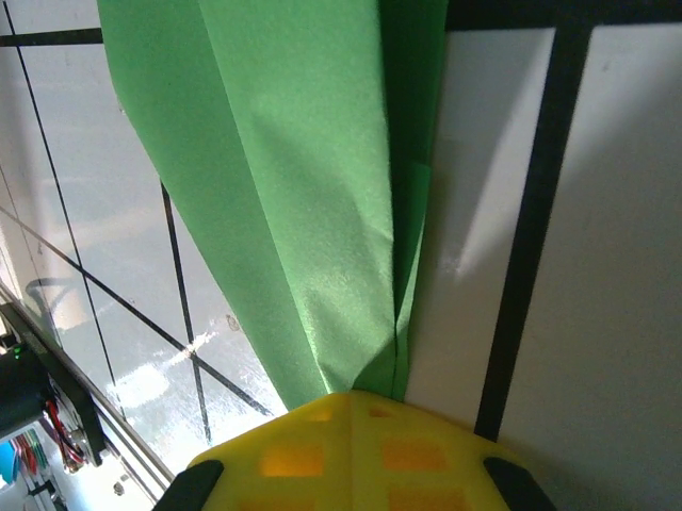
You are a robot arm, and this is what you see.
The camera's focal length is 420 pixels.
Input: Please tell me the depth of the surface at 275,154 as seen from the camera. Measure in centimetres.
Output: Around 7.3cm
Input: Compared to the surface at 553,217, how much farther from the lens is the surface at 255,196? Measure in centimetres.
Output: Around 3.4cm
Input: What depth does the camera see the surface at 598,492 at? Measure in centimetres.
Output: Around 6.2cm
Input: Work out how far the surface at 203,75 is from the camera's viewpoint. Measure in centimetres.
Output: Around 8.6cm
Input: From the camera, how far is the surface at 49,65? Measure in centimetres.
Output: Around 14.8cm
